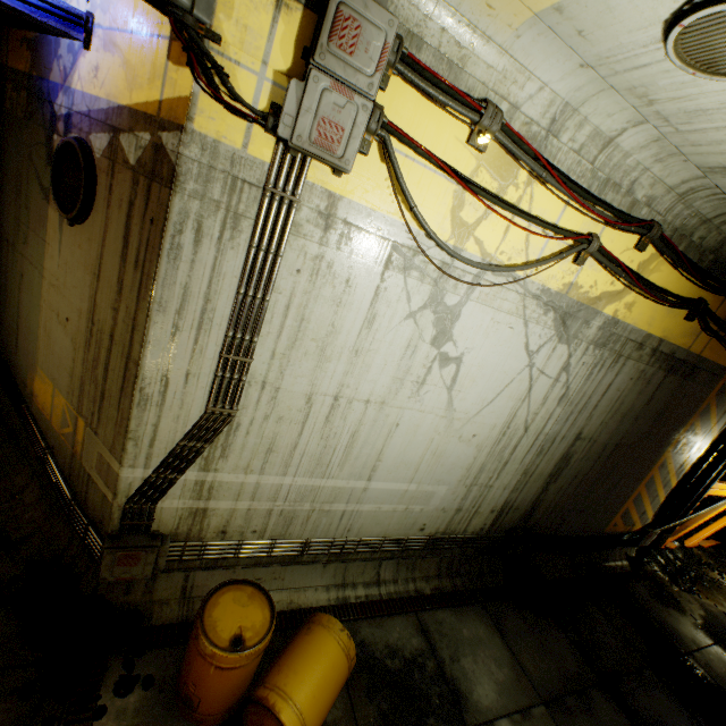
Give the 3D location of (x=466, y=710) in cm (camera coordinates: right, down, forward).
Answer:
(139, 467, 488)

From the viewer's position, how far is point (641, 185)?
4453 millimetres

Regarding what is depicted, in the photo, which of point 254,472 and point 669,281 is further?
point 669,281

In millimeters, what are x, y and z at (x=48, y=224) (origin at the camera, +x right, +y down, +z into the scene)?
(-3675, -1622, 4238)

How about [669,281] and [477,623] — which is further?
[477,623]

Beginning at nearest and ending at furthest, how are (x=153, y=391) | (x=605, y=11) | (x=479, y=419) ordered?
1. (x=605, y=11)
2. (x=153, y=391)
3. (x=479, y=419)

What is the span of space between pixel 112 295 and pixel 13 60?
3.48 m

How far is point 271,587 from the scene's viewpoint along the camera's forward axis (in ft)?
17.4

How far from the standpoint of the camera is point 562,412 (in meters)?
6.00

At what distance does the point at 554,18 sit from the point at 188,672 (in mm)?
6722

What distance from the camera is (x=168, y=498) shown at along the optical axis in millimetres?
4191

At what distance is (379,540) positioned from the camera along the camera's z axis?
19.0ft

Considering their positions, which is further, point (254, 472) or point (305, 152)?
point (254, 472)

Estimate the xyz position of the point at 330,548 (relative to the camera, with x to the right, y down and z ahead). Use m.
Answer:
(-0.49, 2.81, 5.49)

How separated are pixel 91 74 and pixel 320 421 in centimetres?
414

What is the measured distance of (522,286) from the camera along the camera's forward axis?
4562 mm

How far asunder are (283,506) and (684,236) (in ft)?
22.1

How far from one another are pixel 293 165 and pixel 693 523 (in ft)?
46.5

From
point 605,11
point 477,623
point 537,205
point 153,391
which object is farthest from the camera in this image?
point 477,623

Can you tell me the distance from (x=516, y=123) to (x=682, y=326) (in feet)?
15.9

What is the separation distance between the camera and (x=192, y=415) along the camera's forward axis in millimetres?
3842

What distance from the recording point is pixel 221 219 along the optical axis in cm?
314

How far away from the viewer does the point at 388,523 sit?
18.9 ft
